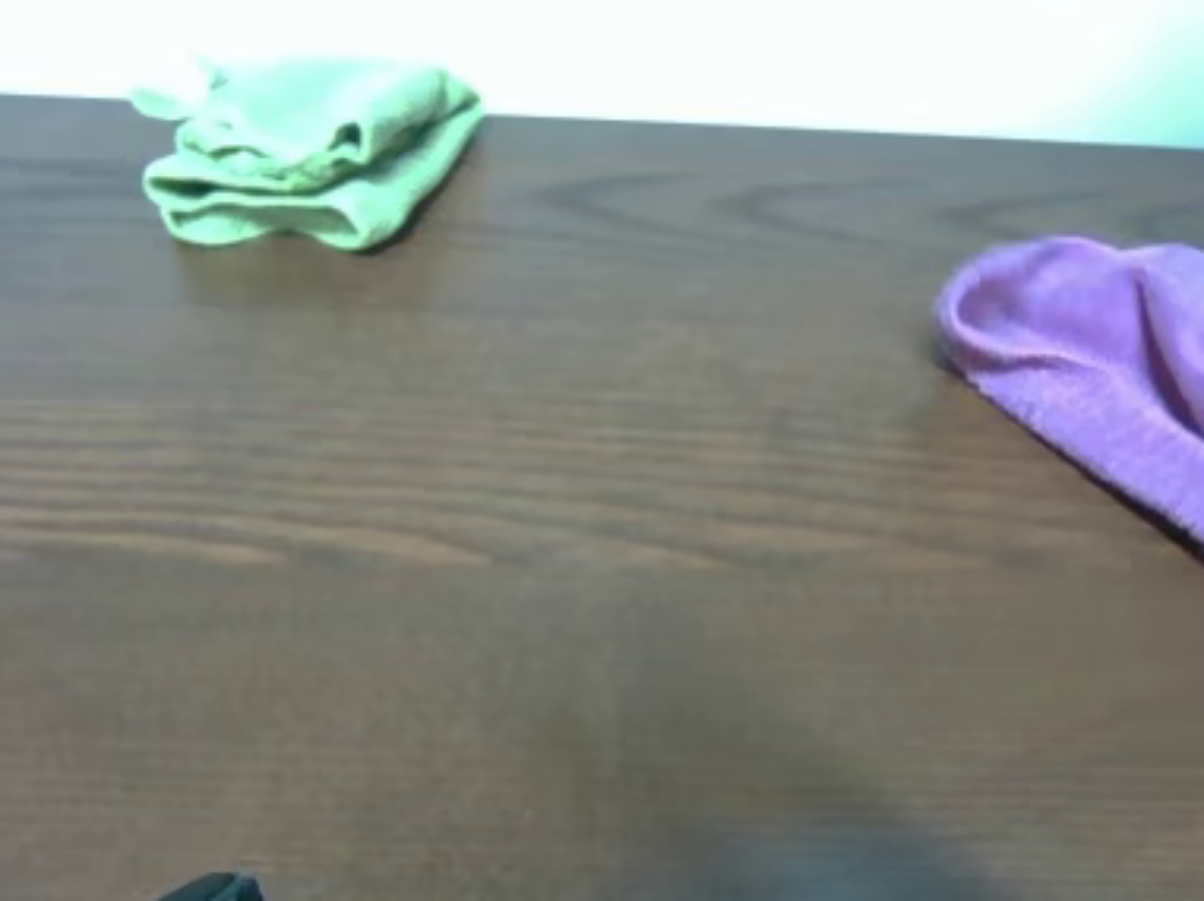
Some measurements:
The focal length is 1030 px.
Question: Is the cloth seen at (323, 140)'s width under 8 centimetres?
(1) Yes
(2) No
Answer: (2) No

Question: Estimate the distance between the camera and the cloth seen at (323, 140).
(1) 42.9 centimetres
(2) 84.7 centimetres
Answer: (1) 42.9 centimetres

